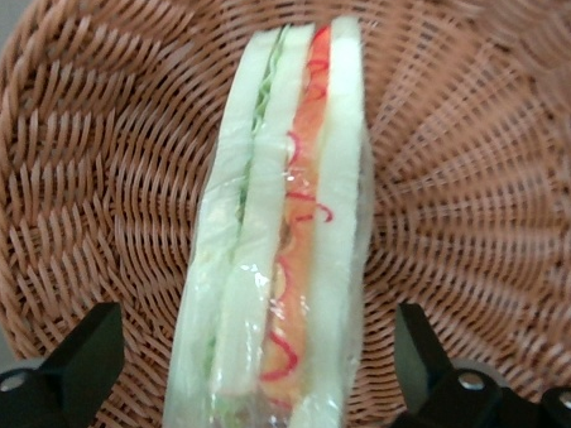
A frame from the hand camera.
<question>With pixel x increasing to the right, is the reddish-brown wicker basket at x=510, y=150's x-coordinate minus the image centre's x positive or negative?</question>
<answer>positive</answer>
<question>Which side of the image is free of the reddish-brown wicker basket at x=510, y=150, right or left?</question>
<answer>left</answer>
